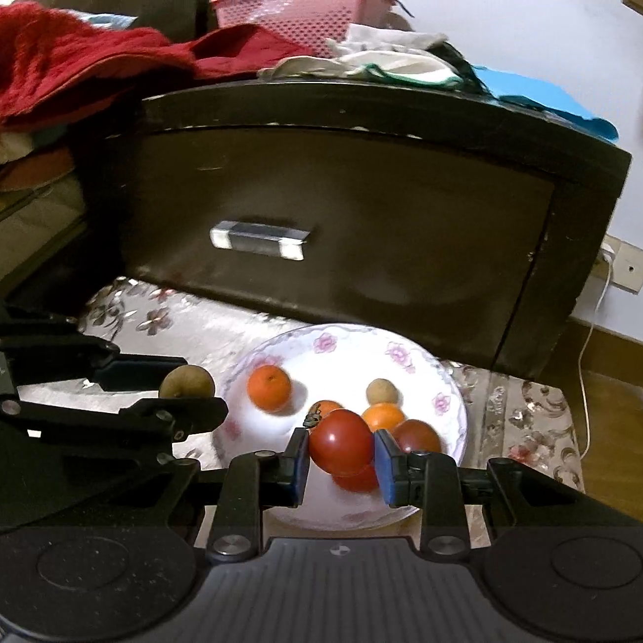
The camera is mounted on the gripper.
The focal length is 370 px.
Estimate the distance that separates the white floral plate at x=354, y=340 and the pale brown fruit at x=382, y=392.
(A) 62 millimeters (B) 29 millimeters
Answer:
(A) 62 millimeters
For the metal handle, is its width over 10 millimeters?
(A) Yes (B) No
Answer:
(A) Yes
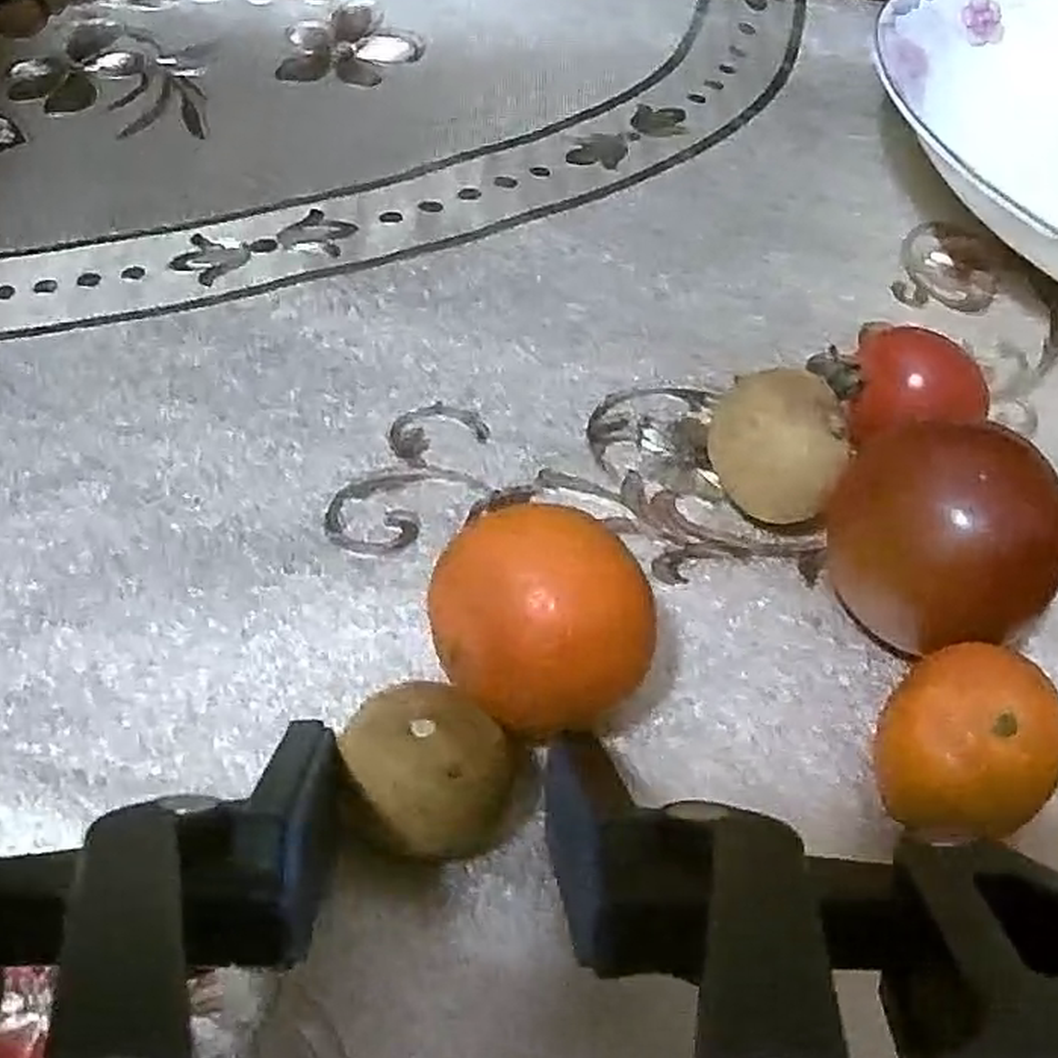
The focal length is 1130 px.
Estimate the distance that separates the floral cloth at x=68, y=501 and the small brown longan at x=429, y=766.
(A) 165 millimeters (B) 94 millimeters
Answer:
(B) 94 millimeters
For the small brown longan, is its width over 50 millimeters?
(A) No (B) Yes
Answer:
(A) No
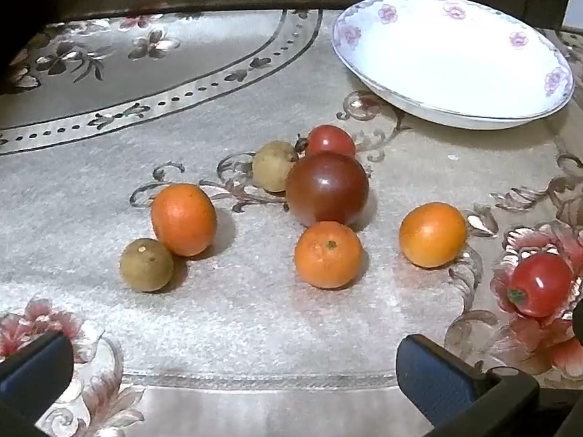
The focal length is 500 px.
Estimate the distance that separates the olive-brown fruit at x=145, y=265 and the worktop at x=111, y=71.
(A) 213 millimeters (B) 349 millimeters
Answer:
(A) 213 millimeters
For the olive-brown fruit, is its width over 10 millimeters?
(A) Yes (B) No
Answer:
(A) Yes
